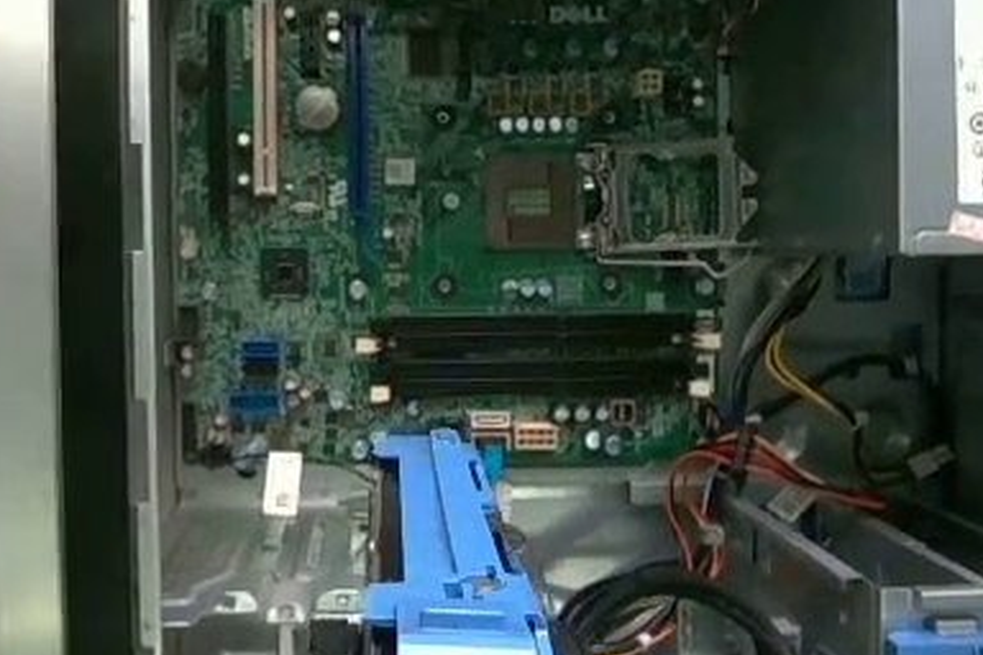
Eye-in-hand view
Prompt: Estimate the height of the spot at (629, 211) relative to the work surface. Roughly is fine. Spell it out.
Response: two centimetres

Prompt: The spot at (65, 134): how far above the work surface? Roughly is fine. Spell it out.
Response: seventeen centimetres

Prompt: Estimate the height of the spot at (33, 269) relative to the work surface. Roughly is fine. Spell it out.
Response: zero centimetres

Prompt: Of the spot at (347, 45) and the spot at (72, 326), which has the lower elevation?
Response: the spot at (347, 45)

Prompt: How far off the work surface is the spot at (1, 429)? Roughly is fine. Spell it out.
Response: zero centimetres

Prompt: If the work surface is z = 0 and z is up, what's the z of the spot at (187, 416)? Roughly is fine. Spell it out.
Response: two centimetres

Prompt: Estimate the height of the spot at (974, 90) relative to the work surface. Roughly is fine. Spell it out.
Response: fifteen centimetres

